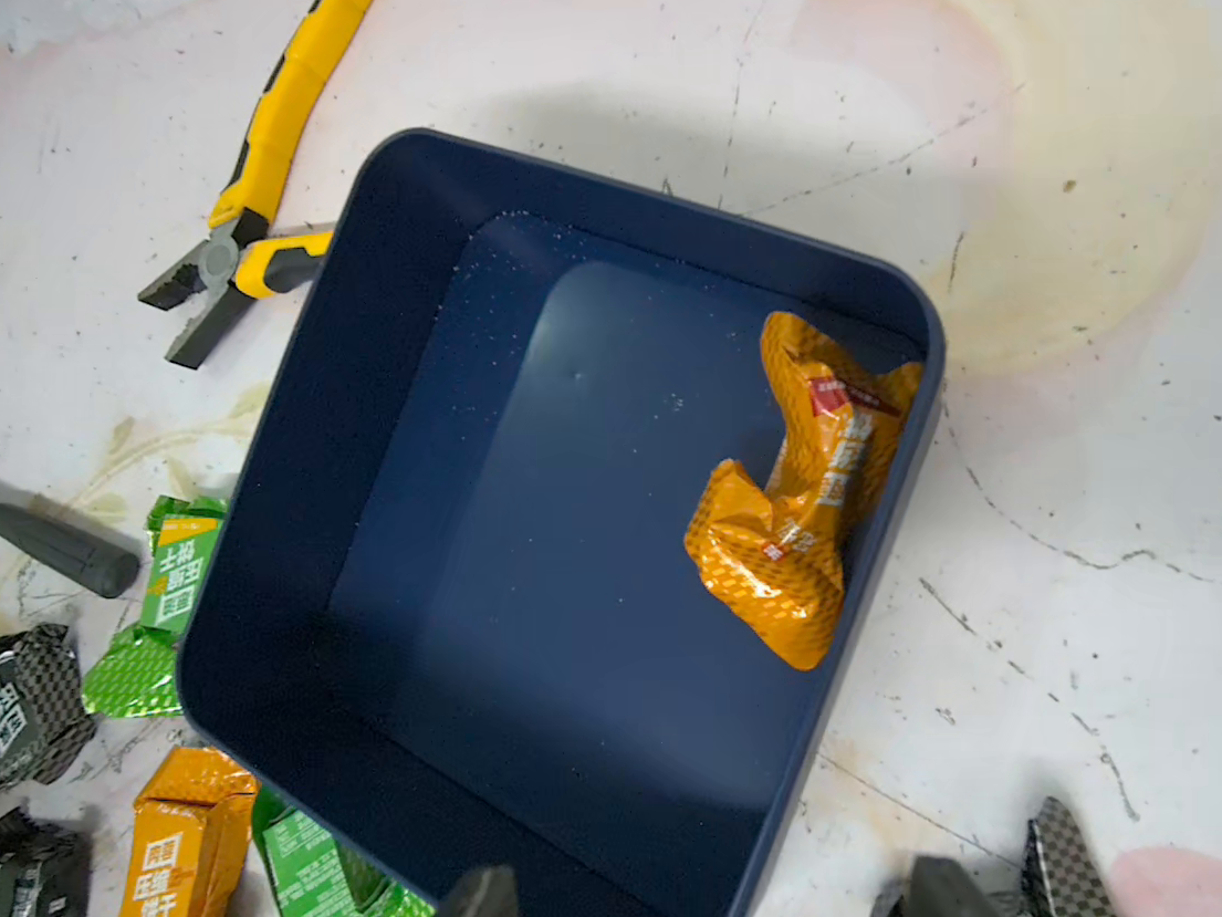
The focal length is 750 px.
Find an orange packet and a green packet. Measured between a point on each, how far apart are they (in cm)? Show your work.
Orange packet: pixel (761, 542), depth ≈ 20.8 cm
Green packet: pixel (134, 671), depth ≈ 27.9 cm
Offset across the image ≈ 23.5 cm
Depth offset = 27.9 − 20.8 = 7.1 cm
Total distance = √(offset across the image² + depth offset²) = √(23.5² + 7.1²) = 24.5 cm
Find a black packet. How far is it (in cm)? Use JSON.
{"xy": [31, 861], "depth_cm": 29.1}
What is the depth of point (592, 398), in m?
0.261
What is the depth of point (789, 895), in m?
0.224
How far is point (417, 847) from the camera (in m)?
0.212
